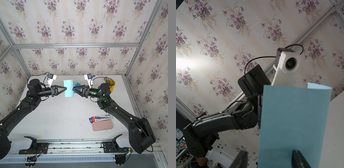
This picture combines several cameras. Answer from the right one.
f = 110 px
teleop check: sideways distance from claw to the paper located at column 292, row 128?
right: 1.8 cm
Along the viewing direction, how far away is the paper located at column 292, row 128?
A) 4.5 cm B) 30.8 cm C) 16.2 cm D) 8.5 cm
D
In the image seen by the wrist camera, must the arm shift upward or downward to aim at the paper located at column 292, row 128?
A) down B) up
B
